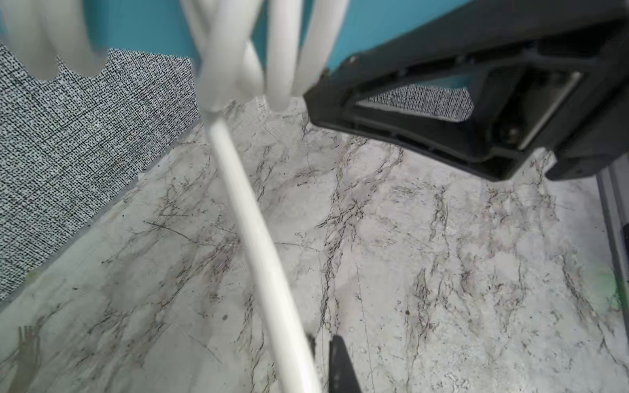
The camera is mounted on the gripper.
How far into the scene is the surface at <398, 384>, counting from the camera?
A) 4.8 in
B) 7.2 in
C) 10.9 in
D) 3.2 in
C
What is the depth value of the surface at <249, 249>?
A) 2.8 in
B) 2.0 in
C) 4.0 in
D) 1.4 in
A
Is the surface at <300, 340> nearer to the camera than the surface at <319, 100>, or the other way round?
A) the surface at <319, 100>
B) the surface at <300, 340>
B
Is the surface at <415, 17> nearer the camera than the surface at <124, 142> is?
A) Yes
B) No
A
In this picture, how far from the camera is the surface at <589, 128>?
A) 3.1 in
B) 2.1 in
A
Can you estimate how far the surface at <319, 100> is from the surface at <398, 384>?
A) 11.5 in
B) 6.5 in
A
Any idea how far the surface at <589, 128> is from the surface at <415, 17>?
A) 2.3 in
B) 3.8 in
A
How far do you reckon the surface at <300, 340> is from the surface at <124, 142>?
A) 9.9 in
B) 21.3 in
B
